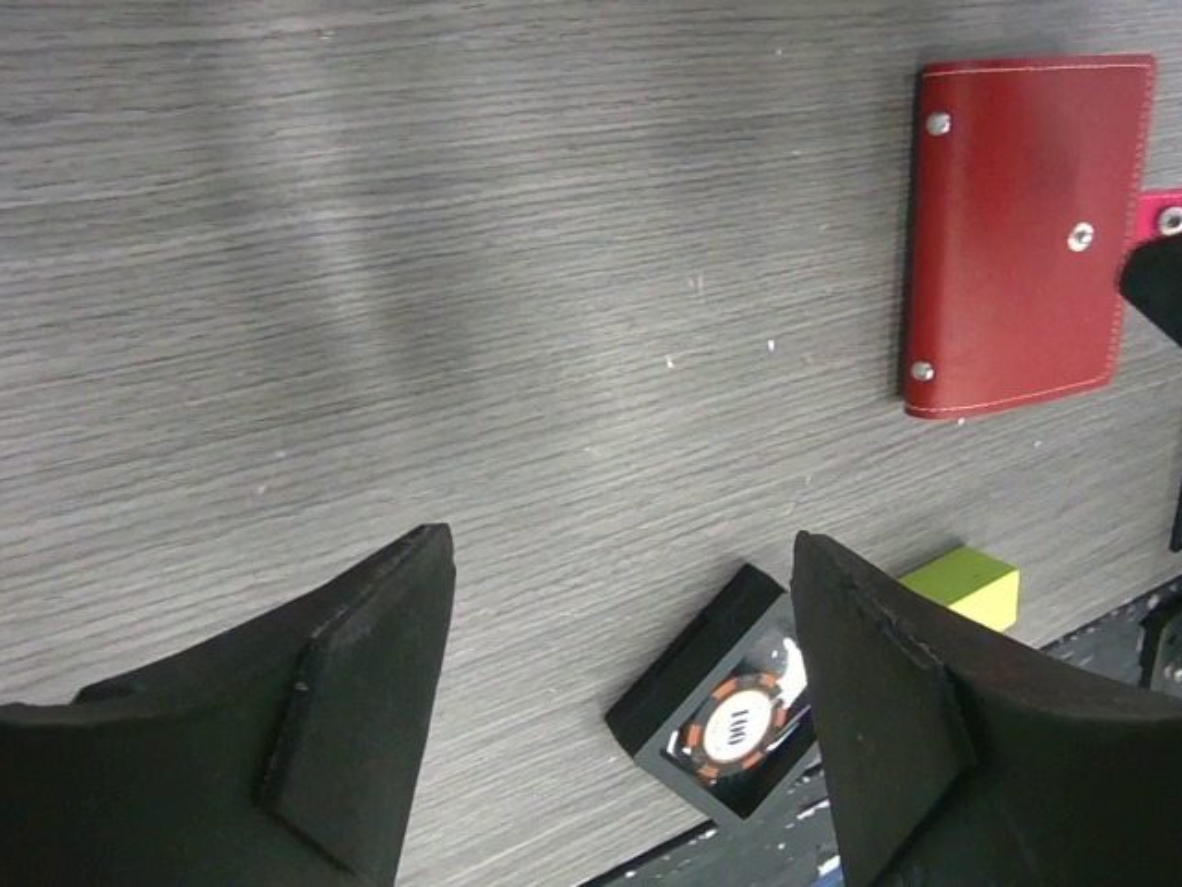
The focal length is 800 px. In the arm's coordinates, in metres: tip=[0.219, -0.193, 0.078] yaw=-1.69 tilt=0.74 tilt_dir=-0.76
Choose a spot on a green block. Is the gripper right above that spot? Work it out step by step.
Green block: at (968, 581)
Spot straight below the gripper: (496, 448)
Gap right in the picture ≈ 0.171 m
Gap up in the picture ≈ -0.071 m
Picture right, in the arm's axes = (cos(yaw), sin(yaw)) = (cos(-1.69), sin(-1.69)) = (-0.119, -0.993)
Picture up, in the arm's axes = (-sin(yaw), cos(yaw)) = (0.993, -0.119)
Move = gap right * picture right + gap up * picture up = 0.171 * (-0.119, -0.993) + (-0.071) * (0.993, -0.119) = (-0.091, -0.161) m
Target = tip + move = (0.219, -0.193) + (-0.091, -0.161) = (0.128, -0.354) m
Length of the move = sqrt((-0.091)^2 + (-0.161)^2) = 0.185 m
Lined up (within 0.02 m)? 0.185 >= 0.02, so no
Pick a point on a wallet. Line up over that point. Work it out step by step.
Wallet: at (1033, 124)
Spot straight below the gripper: (496, 448)
Gap right in the picture ≈ 0.159 m
Gap up in the picture ≈ 0.084 m
Picture right, in the arm's axes = (cos(yaw), sin(yaw)) = (cos(-1.69), sin(-1.69)) = (-0.119, -0.993)
Picture up, in the arm's axes = (-sin(yaw), cos(yaw)) = (0.993, -0.119)
Move = gap right * picture right + gap up * picture up = 0.159 * (-0.119, -0.993) + 0.084 * (0.993, -0.119) = (0.064, -0.168) m
Target = tip + move = (0.219, -0.193) + (0.064, -0.168) = (0.283, -0.361) m
Length of the move = sqrt(0.064^2 + (-0.168)^2) = 0.180 m
Already lined up (within 0.02 m)? 0.180 >= 0.02, so no
